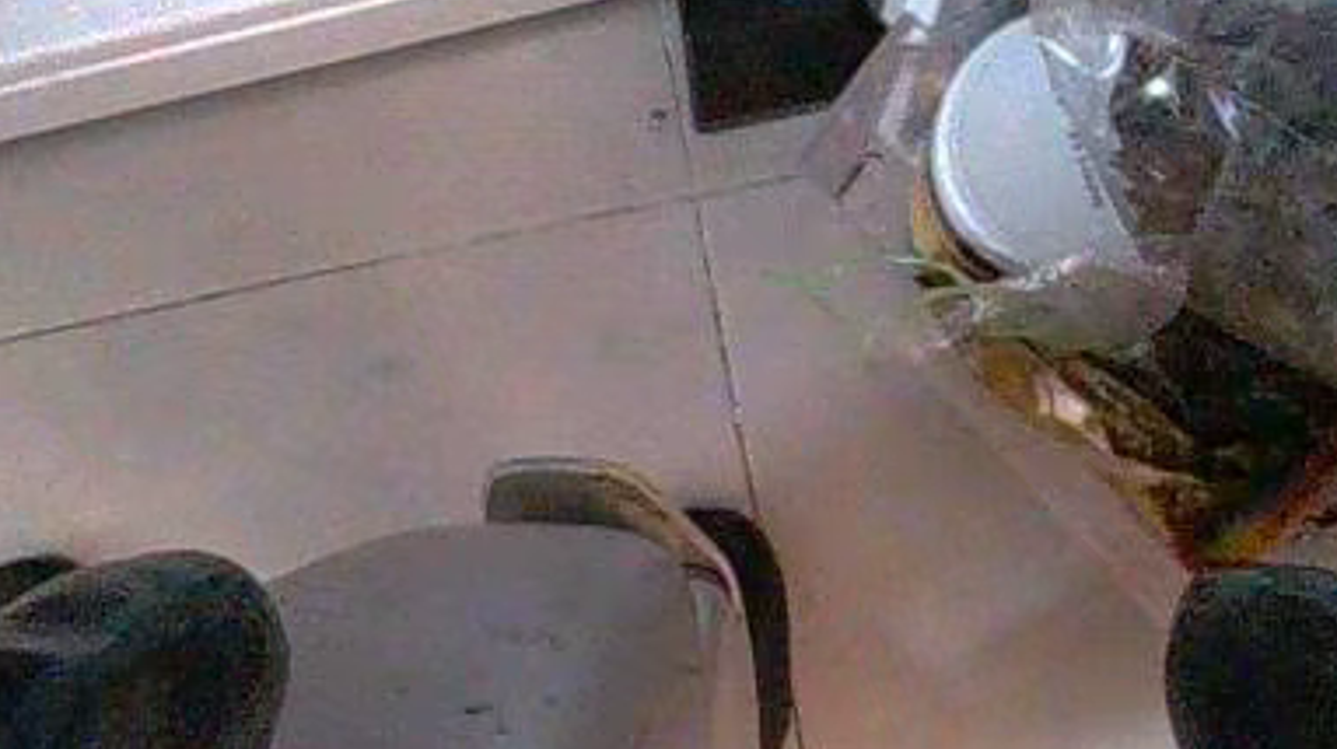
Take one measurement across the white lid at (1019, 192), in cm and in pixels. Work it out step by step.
Physical span ≈ 6.4 cm
Edge pixels: (960, 67), (1053, 263)
Span in pixels = √((1053 - 960)² + (263 - 67)²) = 217 px
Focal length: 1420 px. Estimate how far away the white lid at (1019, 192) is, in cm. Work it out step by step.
Distance = focal length × physical span / span in pixels = 1420 × 6.4 / 217 = 41.9 cm
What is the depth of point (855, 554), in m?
0.596
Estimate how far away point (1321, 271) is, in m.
0.331
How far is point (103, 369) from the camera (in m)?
0.620
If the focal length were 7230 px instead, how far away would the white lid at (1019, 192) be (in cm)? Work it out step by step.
Distance = focal length × physical span / span in pixels = 7230 × 6.4 / 217 = 213.2 cm
